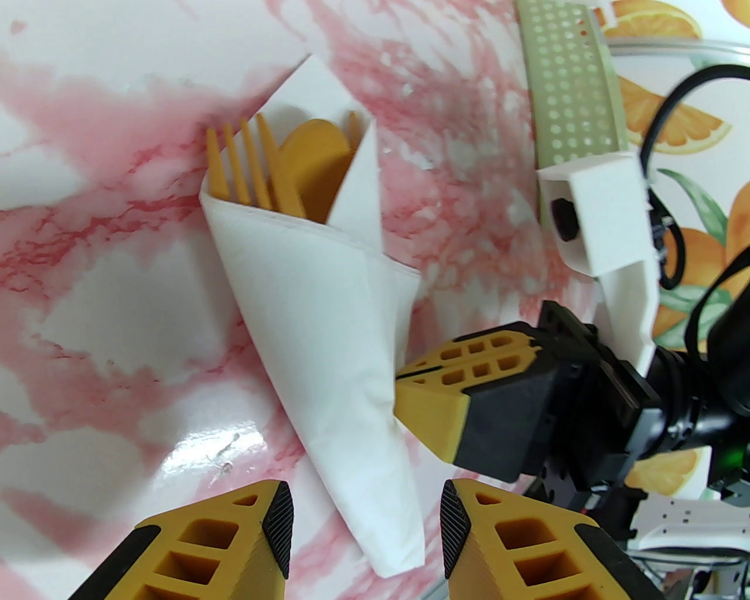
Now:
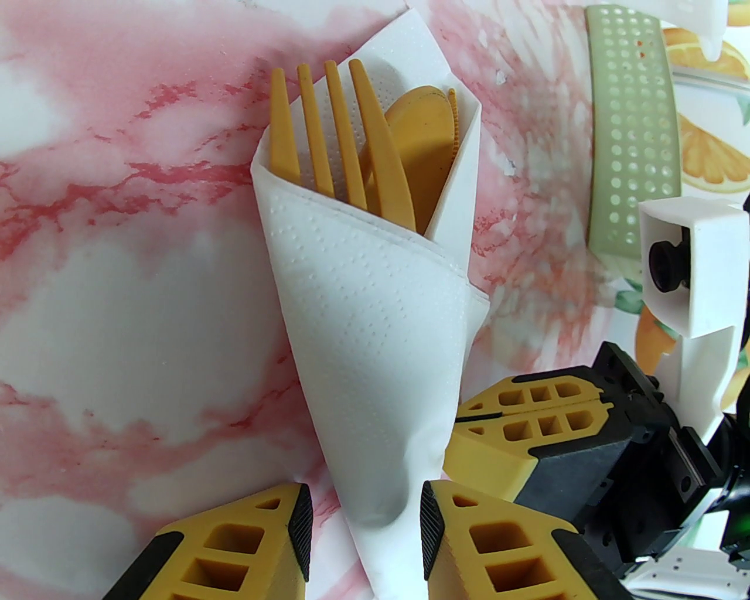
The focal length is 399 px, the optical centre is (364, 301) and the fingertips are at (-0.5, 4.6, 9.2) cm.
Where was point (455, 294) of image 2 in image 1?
[352, 260]
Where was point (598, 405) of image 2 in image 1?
[527, 349]
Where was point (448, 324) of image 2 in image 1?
[350, 283]
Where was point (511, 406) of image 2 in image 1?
[449, 360]
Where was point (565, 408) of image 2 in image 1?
[497, 355]
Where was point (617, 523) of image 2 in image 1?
[570, 458]
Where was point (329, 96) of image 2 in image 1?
[244, 142]
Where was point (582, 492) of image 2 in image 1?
[524, 427]
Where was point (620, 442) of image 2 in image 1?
[544, 375]
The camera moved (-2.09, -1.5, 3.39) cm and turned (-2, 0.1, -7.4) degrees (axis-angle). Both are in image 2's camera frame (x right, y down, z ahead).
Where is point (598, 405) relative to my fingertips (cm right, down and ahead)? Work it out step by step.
Match in image 1: (527, 349)
Lens distortion: too large to triangulate
Estimated depth ≈ 12.1 cm
Right of the camera ≈ 8.5 cm
Down from the camera ≈ 3.8 cm
Offset = (right, down, depth) − fingertips = (8.5, 3.8, 12.1) − (-0.5, 4.6, 9.2) = (9.0, -0.8, 2.9) cm
Would closing now pinch that exact spot? no
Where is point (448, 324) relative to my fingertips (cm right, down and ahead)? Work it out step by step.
Match in image 1: (350, 283)
Lens distortion: small
Corrected for the turn = (350, 283) rotated by (2, -0.1, 7.4) degrees = (353, 267)
Shift in x = 353 − 448 = -95 px
Pixels from centre = 353 − 364 = -11 px
Depth = (focal length × move right − pixels from centre × move ahead) ÷ shift = (399 × (-2.09) − (-11) × 3.39) ÷ (-95) = (-833.91 − (-37.29)) ÷ (-95) = -796.62 ÷ (-95) = 8.4 cm
Right of the camera = (x − centre x) × depth ÷ focal length = (448 − 364) × 8.4 ÷ 399 = 1.8 cm
Down from the camera = (y − centre y) × depth ÷ focal length = (324 − 301) × 8.4 ÷ 399 = 0.5 cm
Offset = (right, down, depth) − fingertips = (1.8, 0.5, 8.4) − (-0.5, 4.6, 9.2) = (2.3, -4.1, -0.8) cm
Would closing now pinch that exact spot? no
